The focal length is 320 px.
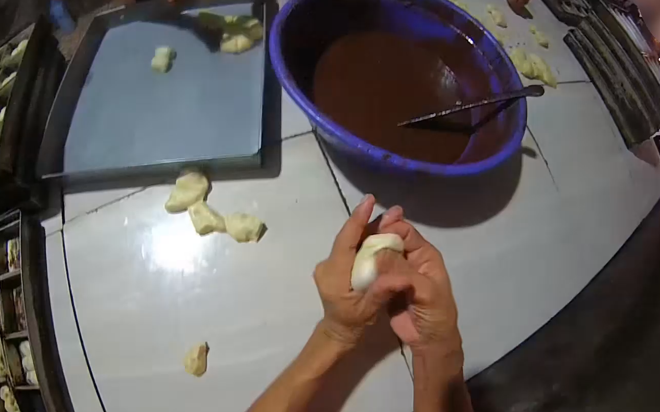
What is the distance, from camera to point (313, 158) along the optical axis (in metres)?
0.513

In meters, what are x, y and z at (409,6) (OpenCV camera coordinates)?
(0.171, -0.408, 0.536)

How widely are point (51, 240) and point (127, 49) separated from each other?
45.4 cm

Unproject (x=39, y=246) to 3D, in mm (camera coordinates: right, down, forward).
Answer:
(-539, 66, 393)

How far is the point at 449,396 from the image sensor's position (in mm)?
290

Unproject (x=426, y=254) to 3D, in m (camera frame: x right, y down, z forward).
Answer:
(0.090, 0.043, 0.279)

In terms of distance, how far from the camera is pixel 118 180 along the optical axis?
45.7cm

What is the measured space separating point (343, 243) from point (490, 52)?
0.502 metres

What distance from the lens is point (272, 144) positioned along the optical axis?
50.5 centimetres

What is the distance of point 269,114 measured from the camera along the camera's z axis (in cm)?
50.3

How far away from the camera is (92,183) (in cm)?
44.5

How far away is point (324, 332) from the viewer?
0.303 m

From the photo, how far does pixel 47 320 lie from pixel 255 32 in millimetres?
691

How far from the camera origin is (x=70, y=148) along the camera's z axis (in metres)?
0.453

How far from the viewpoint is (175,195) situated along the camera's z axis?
447 millimetres
